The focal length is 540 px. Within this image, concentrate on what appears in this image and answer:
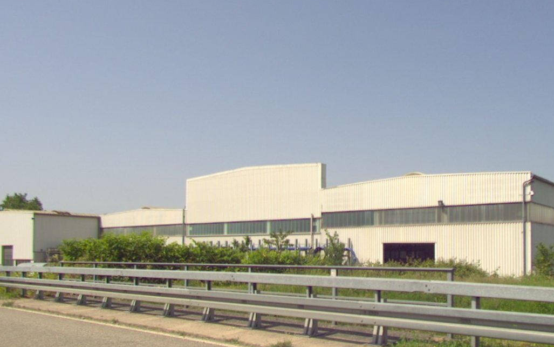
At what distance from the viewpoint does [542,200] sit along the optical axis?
41.0m

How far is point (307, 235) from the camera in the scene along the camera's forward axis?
172ft

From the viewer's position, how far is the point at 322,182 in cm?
5213

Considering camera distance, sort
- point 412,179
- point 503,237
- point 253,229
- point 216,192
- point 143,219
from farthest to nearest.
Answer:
point 143,219, point 216,192, point 253,229, point 412,179, point 503,237

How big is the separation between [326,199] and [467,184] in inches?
558

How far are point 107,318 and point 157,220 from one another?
5741cm

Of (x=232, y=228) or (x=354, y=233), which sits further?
(x=232, y=228)

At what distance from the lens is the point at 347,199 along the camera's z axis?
1951 inches

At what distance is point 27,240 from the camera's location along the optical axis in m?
71.4

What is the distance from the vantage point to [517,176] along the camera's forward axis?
39.3 meters

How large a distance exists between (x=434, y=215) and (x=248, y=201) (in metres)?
21.7

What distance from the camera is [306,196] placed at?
52.9 metres

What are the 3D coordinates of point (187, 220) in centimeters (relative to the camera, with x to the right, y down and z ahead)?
(-1053, 549, 6473)

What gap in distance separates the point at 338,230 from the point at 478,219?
1359 centimetres

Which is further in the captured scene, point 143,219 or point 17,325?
point 143,219

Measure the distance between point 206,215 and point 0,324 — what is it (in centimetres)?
4997

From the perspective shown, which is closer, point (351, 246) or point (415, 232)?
point (415, 232)

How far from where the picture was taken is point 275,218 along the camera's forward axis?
181ft

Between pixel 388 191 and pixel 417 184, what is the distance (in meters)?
2.82

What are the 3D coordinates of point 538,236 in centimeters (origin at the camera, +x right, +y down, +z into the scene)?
(1998, 461, 3945)

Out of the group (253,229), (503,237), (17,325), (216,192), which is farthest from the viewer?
(216,192)

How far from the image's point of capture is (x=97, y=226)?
3043 inches

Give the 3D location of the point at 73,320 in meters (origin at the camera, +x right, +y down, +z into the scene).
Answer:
(-4.51, 3.20, 12.15)
